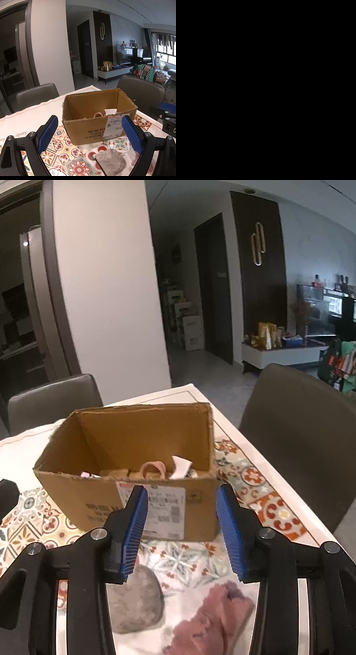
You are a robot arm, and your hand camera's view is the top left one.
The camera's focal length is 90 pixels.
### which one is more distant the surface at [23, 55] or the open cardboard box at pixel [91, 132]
The surface at [23, 55]

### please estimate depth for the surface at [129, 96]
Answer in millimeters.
Approximately 556 millimeters

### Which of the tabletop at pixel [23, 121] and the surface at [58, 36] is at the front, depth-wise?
The tabletop at pixel [23, 121]

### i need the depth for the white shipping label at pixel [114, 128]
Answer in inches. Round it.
Approximately 10 inches

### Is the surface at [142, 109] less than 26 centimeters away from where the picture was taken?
No

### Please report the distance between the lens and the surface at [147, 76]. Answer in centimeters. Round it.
Approximately 116 centimeters

